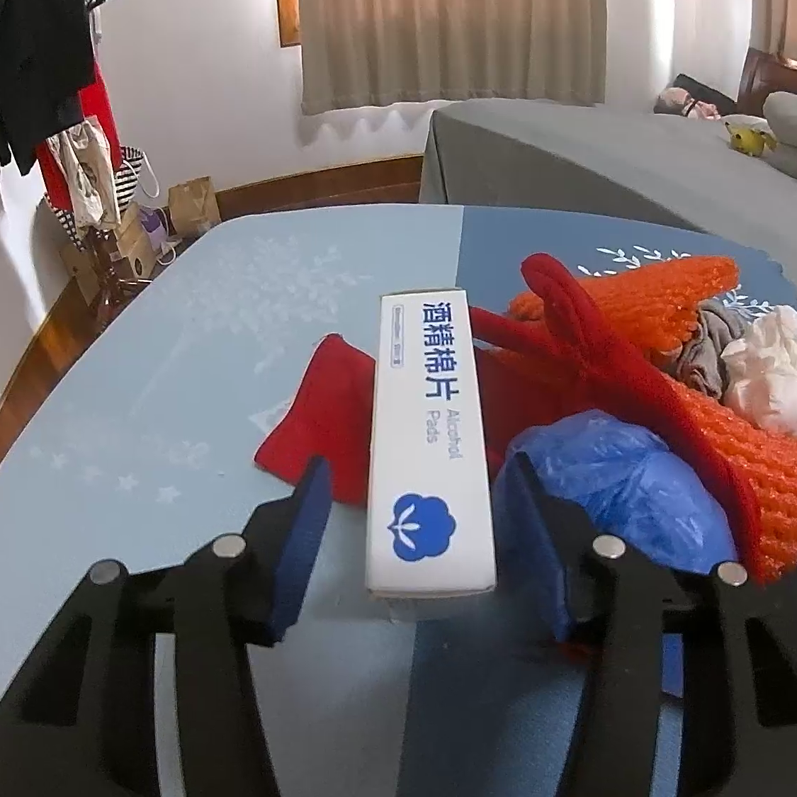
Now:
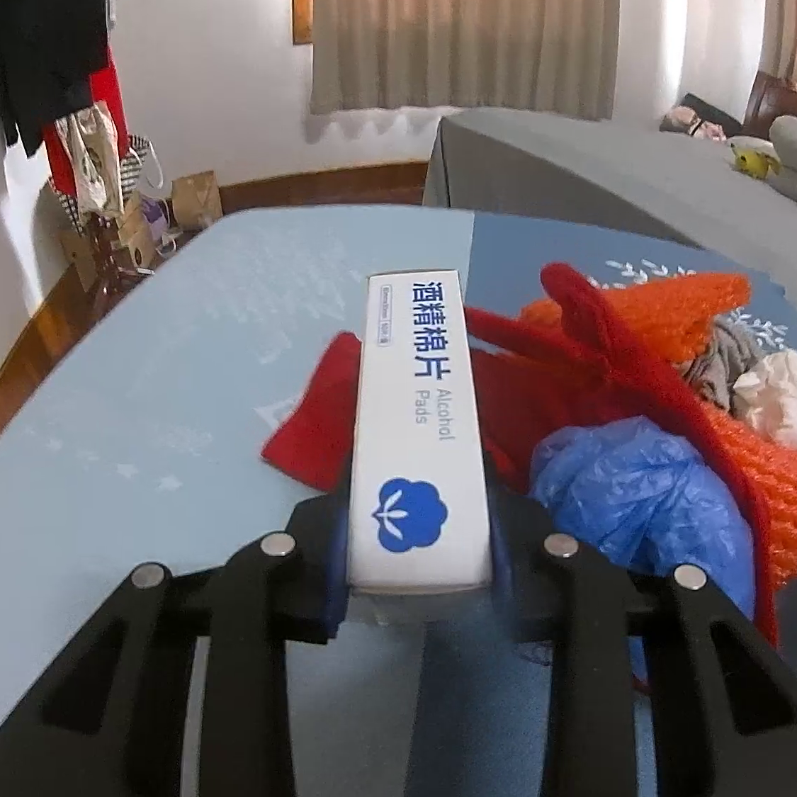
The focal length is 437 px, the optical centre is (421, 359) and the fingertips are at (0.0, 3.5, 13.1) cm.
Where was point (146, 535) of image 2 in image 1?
[147, 543]
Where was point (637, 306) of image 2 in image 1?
[622, 295]
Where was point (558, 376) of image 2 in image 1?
[541, 374]
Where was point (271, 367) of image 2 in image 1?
[264, 374]
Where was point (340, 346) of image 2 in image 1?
[329, 348]
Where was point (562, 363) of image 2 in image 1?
[544, 360]
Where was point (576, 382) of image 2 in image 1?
[558, 379]
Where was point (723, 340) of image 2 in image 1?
[714, 324]
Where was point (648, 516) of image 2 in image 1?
[604, 509]
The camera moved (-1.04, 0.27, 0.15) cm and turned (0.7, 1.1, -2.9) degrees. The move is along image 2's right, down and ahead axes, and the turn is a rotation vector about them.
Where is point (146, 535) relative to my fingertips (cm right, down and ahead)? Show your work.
In image 1: (147, 543)
Lens distortion: too large to triangulate
Depth: about 14.8 cm
Right of the camera: about -11.8 cm
Down from the camera: about 7.5 cm
From the fingertips = (right, down, depth) - fingertips = (-11.8, 7.5, 14.8) - (0.0, 3.5, 13.1) = (-11.8, 4.0, 1.7) cm
Between the fingers? no
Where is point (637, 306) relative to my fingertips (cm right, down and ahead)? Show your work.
In image 1: (622, 295)
Lens distortion: too large to triangulate
Depth: about 16.6 cm
Right of the camera: about 9.0 cm
Down from the camera: about -2.2 cm
From the fingertips = (right, down, depth) - fingertips = (9.0, -2.2, 16.6) - (0.0, 3.5, 13.1) = (9.0, -5.7, 3.5) cm
Between the fingers? no
